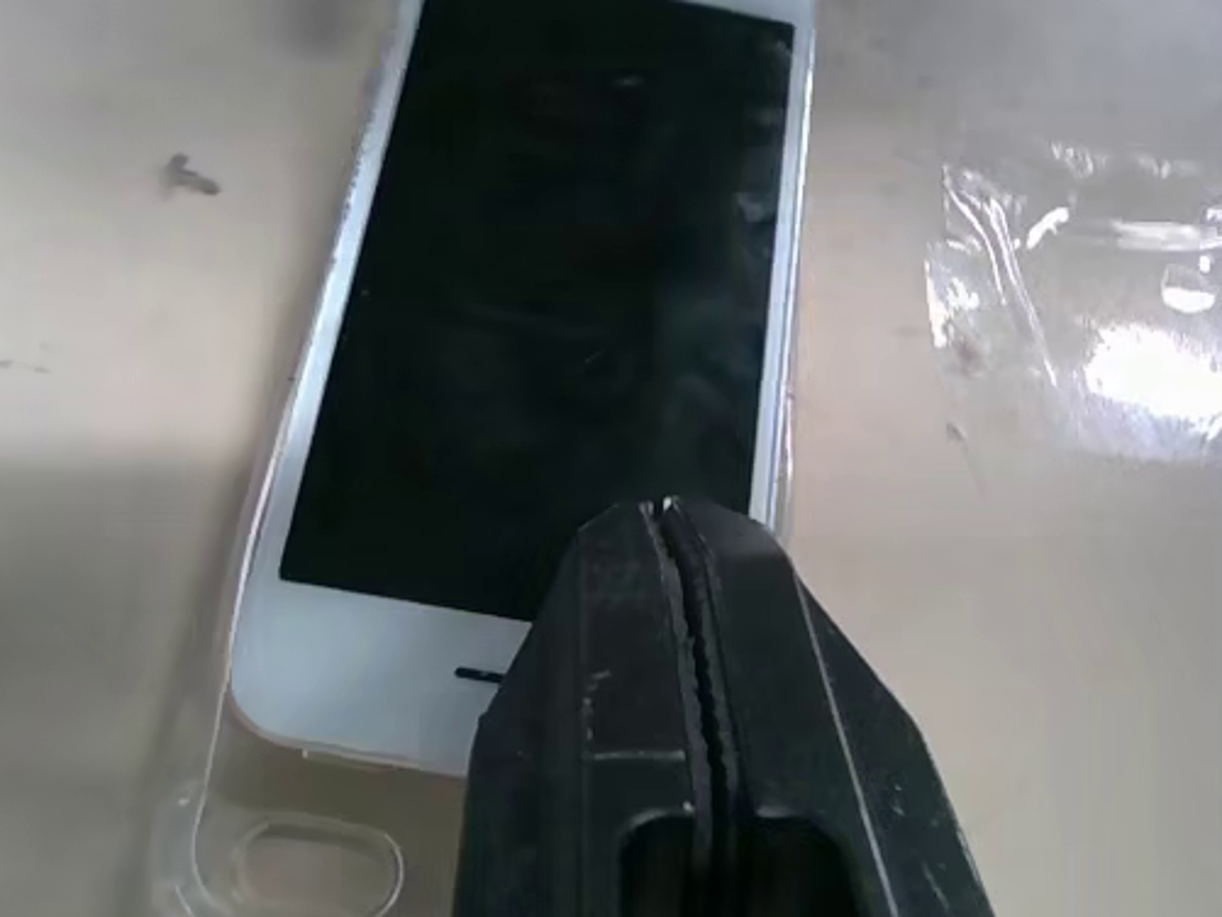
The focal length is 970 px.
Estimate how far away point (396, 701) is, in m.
0.10
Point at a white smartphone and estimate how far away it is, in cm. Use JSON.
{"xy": [552, 337], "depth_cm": 11.4}
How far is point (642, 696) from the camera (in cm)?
6.5
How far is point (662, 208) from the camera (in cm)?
12.3
